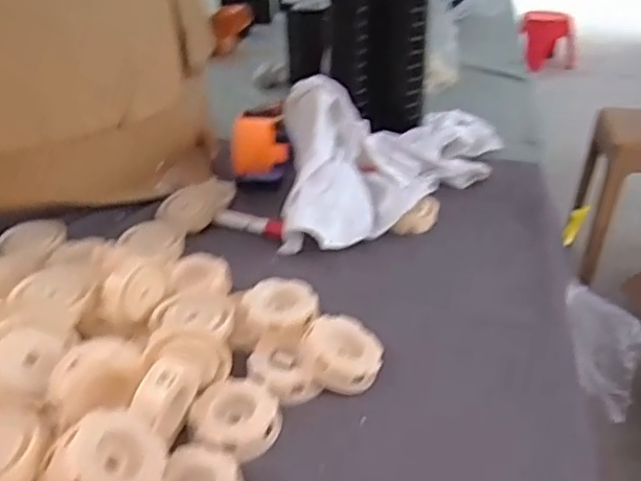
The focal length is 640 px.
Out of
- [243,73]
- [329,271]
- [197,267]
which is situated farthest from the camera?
[243,73]

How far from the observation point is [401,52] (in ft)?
2.966

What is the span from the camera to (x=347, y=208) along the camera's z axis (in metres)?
0.701

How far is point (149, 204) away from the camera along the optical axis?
77.7cm

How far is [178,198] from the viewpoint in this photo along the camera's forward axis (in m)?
0.749

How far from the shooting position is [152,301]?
0.555 meters

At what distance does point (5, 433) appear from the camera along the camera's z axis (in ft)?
1.334

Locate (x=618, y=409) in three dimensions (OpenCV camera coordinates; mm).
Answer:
(361, 205, 776)

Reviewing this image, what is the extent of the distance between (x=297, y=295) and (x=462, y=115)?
1.429 ft

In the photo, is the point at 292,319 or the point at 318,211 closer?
the point at 292,319

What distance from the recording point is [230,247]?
715 mm

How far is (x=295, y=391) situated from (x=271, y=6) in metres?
1.388

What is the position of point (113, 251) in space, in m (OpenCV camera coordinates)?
(-0.206, 0.011, 0.639)

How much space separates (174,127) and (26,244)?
0.707 feet

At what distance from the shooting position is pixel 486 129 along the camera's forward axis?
895 millimetres

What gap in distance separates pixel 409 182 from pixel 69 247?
0.398m

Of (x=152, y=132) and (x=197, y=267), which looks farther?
(x=152, y=132)

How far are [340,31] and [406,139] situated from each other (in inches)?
7.21

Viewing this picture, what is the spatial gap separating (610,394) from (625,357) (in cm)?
5.9

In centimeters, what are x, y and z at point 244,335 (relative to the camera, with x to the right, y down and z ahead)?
(-6.5, 8.0, 54.1)

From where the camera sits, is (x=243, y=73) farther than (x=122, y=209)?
Yes

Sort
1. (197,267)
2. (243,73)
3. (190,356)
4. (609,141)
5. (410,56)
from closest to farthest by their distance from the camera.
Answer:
(190,356) → (197,267) → (410,56) → (243,73) → (609,141)

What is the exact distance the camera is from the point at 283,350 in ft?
1.747
